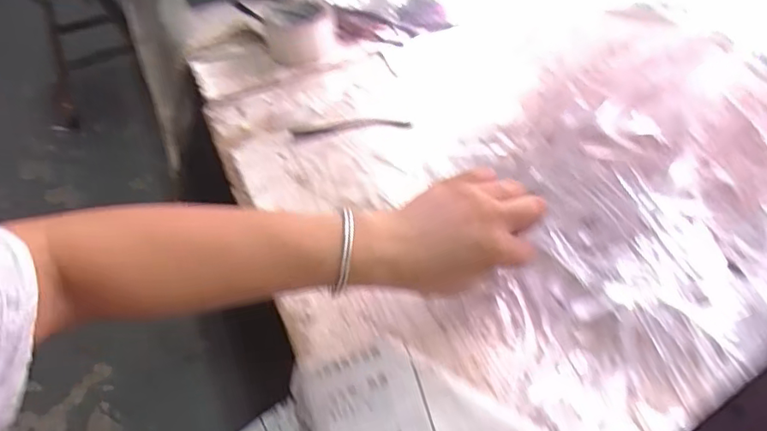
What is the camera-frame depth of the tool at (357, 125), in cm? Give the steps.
Edge pixels: (289, 132), (409, 121)
Physical size parallel to the image plane: about 15.3 cm
Apparent size = sqrt((409 - 289)^2 + (132 - 121)^2) = 121 px
Focal length: about 550 px
Distance = focal length * physical size / apparent size = 550 * 15.3 / 121 = 69.5 cm
